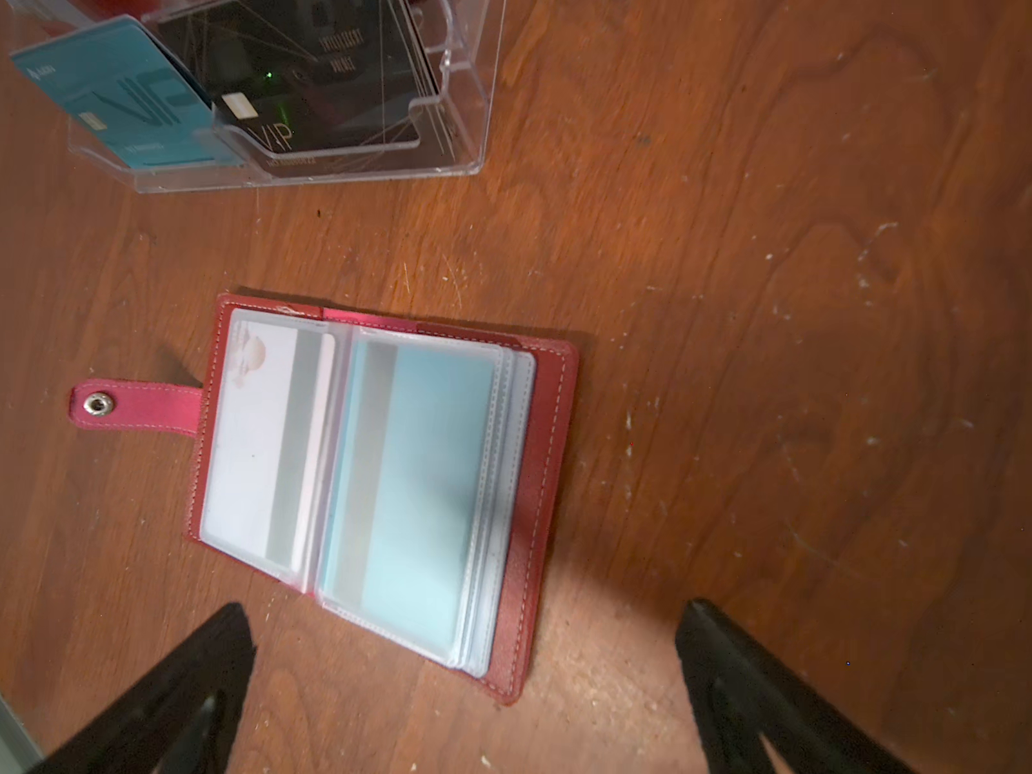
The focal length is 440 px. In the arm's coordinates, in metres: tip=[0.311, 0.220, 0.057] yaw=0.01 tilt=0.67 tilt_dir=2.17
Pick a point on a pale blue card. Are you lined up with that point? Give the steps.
Pale blue card: pixel (419, 469)
Spot straight below the gripper: (515, 563)
Offset right in the image: about -0.032 m
Offset up in the image: about 0.025 m
Image right, in the arm's axes = (cos(yaw), sin(yaw)) = (cos(0.01), sin(0.01)) = (1.000, 0.010)
Image up, in the arm's axes = (-sin(yaw), cos(yaw)) = (-0.010, 1.000)
Move = offset right * image right + offset up * image up = -0.032 * (1.000, 0.010) + 0.025 * (-0.010, 1.000) = (-0.032, 0.025) m
Target = tip + move = (0.311, 0.220) + (-0.032, 0.025) = (0.279, 0.245) m
Length of the move = sqrt((-0.032)^2 + 0.025^2) = 0.041 m
Lined up (within 0.02 m)? 0.041 >= 0.02, so no
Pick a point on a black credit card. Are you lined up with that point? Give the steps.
Black credit card: pixel (306, 73)
Spot straight below the gripper: (515, 563)
Offset right in the image: about -0.059 m
Offset up in the image: about 0.145 m
Image right, in the arm's axes = (cos(yaw), sin(yaw)) = (cos(0.01), sin(0.01)) = (1.000, 0.010)
Image up, in the arm's axes = (-sin(yaw), cos(yaw)) = (-0.010, 1.000)
Move = offset right * image right + offset up * image up = -0.059 * (1.000, 0.010) + 0.145 * (-0.010, 1.000) = (-0.060, 0.144) m
Target = tip + move = (0.311, 0.220) + (-0.060, 0.144) = (0.251, 0.364) m
Length of the move = sqrt((-0.060)^2 + 0.144^2) = 0.156 m
Lined up (within 0.02 m)? 0.156 >= 0.02, so no
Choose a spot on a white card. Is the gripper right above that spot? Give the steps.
White card: pixel (266, 442)
Spot straight below the gripper: (515, 563)
Offset right in the image: about -0.102 m
Offset up in the image: about 0.032 m
Image right, in the arm's axes = (cos(yaw), sin(yaw)) = (cos(0.01), sin(0.01)) = (1.000, 0.010)
Image up, in the arm's axes = (-sin(yaw), cos(yaw)) = (-0.010, 1.000)
Move = offset right * image right + offset up * image up = -0.102 * (1.000, 0.010) + 0.032 * (-0.010, 1.000) = (-0.102, 0.031) m
Target = tip + move = (0.311, 0.220) + (-0.102, 0.031) = (0.209, 0.251) m
Length of the move = sqrt((-0.102)^2 + 0.031^2) = 0.107 m
Lined up (within 0.02 m)? 0.107 >= 0.02, so no
